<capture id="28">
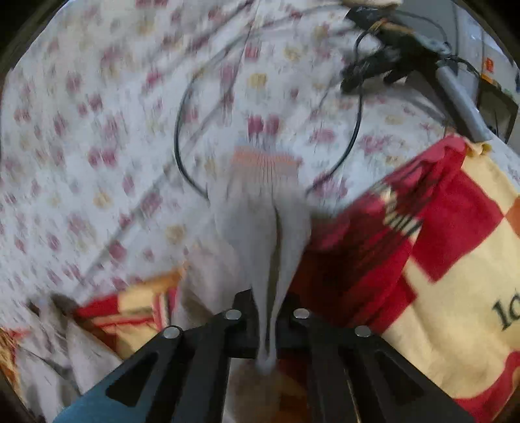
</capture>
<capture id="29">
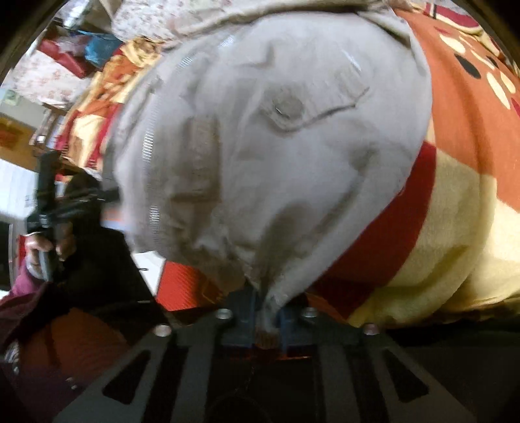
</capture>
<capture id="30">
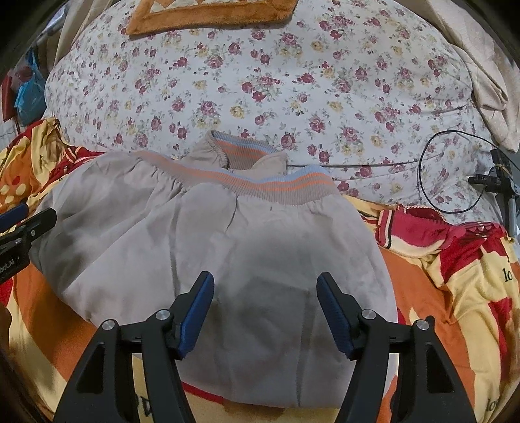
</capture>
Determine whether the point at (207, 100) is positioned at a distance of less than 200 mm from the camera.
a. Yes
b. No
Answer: b
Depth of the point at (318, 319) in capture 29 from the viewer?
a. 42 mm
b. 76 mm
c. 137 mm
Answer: b
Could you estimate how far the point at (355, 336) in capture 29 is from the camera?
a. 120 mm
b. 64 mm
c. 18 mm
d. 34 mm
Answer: b
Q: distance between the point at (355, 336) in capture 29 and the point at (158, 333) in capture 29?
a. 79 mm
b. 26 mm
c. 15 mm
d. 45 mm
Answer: a
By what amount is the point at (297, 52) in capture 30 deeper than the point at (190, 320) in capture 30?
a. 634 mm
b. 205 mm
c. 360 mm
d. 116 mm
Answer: b
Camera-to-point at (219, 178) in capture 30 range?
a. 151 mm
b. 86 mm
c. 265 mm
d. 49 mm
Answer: c
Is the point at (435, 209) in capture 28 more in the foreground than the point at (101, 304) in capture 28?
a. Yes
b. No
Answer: a
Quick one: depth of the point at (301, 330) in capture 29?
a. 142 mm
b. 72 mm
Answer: b
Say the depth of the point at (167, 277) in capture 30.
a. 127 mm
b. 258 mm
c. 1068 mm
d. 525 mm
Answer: a
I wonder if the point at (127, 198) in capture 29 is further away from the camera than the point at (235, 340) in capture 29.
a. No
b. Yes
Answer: b
